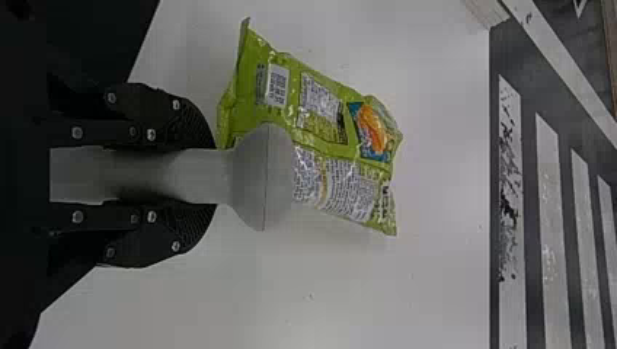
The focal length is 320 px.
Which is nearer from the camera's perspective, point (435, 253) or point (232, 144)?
point (232, 144)

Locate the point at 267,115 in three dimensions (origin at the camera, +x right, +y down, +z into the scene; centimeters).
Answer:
(-4.0, -4.9, 27.1)

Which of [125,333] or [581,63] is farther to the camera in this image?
[581,63]

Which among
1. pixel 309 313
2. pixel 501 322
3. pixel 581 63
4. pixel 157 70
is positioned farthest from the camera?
pixel 581 63

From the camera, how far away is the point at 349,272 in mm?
364

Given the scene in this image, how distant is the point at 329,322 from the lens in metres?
0.338

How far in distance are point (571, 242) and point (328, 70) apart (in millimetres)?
3687

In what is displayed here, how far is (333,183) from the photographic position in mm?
303

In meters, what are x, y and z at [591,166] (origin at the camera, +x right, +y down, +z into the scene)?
(3.395, -0.081, 3.825)

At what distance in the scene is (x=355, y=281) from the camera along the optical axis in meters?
0.367

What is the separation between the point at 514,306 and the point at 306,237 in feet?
8.039

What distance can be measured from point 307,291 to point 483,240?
379mm

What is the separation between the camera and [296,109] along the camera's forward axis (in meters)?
0.286

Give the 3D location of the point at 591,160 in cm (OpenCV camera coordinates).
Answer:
(343.4, -15.4, 386.9)

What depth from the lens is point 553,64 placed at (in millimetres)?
3512

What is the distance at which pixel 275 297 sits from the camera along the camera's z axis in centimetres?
30.5

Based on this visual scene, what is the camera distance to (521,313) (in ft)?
7.259

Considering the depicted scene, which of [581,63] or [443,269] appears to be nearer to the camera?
[443,269]

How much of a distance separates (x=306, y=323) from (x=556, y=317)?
3.163m

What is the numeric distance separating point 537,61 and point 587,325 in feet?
8.491

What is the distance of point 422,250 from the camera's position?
17.62 inches

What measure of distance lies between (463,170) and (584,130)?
15.064 ft

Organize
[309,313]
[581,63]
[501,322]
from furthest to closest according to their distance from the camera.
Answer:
[581,63]
[501,322]
[309,313]
